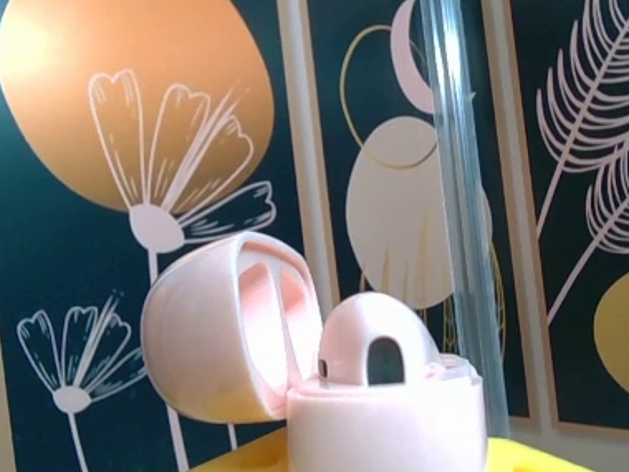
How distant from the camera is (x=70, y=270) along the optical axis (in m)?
0.566

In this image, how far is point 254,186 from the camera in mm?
691

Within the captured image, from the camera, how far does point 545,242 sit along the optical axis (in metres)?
0.819

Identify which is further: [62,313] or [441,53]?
[441,53]

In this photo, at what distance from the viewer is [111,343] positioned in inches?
22.97

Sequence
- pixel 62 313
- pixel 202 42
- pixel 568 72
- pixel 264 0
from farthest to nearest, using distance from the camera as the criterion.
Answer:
pixel 568 72
pixel 264 0
pixel 202 42
pixel 62 313

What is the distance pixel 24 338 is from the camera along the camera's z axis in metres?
0.539

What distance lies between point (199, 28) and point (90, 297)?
28.1cm

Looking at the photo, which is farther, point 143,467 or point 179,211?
point 179,211

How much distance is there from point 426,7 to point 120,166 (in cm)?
50.1

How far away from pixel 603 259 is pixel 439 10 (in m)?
0.400

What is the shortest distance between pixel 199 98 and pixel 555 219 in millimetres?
458

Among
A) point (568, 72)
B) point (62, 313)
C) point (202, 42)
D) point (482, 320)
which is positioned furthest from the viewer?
point (482, 320)

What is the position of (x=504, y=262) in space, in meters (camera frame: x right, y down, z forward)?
(0.258, 0.036, 0.868)

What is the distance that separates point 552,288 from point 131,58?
1.843 ft

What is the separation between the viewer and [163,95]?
63.2 cm

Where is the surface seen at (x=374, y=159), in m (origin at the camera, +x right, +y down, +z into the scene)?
(0.076, -0.094, 0.809)

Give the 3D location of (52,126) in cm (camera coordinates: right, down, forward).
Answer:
(-21.4, -9.0, 56.5)

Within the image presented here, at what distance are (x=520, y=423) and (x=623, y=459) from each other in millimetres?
146

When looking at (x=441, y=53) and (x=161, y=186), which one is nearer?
(x=161, y=186)

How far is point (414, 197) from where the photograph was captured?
853 mm

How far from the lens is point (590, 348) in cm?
78.4

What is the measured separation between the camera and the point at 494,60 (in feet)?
2.789
